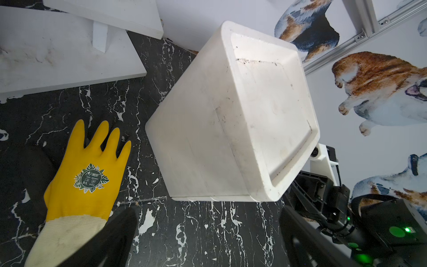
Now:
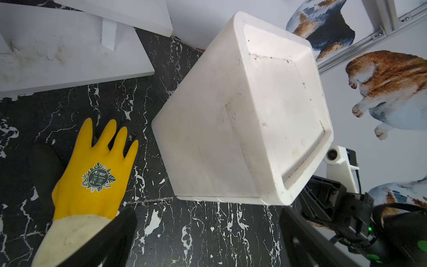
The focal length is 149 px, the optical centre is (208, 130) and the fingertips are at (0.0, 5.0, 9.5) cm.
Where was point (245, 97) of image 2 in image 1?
[233, 101]
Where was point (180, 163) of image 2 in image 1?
[173, 162]
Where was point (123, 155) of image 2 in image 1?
[116, 156]
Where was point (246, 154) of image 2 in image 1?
[236, 154]
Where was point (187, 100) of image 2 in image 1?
[180, 103]
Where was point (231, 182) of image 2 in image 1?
[223, 181]
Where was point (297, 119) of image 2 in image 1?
[284, 117]
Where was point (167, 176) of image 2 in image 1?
[161, 176]
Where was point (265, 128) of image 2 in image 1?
[253, 130]
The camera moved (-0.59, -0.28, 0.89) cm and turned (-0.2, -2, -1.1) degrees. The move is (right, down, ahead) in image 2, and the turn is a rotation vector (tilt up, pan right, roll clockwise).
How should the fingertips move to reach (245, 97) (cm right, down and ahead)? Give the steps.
Same point in image 1: (233, 101)
Lens distortion: small
Without the rotation = (233, 101) rotated by (0.2, 2, 1.1) degrees = (239, 101)
Shift in x = 239 - 245 = -6 px, too small to triangulate
Estimated depth ≈ 14.5 cm
Right of the camera ≈ 3.5 cm
Down from the camera ≈ -3.0 cm
Offset = (right, down, depth) - fingertips = (3.5, -3.0, 14.5) - (0.0, 5.0, 9.5) = (3.5, -8.0, 5.0) cm
If I closed now, would that point be between the fingertips? no
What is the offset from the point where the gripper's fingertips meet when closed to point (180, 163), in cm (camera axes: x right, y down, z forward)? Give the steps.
Same point in image 1: (173, 162)
Lens distortion: small
Without the rotation = (173, 162) rotated by (0.2, 2, 1.1) degrees = (178, 161)
Shift in x = 178 - 180 = -2 px, too small to triangulate
Estimated depth ≈ 27.7 cm
Right of the camera ≈ -5.3 cm
Down from the camera ≈ 5.7 cm
Offset = (right, down, depth) - fingertips = (-5.3, 5.7, 27.7) - (0.0, 5.0, 9.5) = (-5.3, 0.7, 18.2) cm
If I closed now, would that point be between the fingertips? no
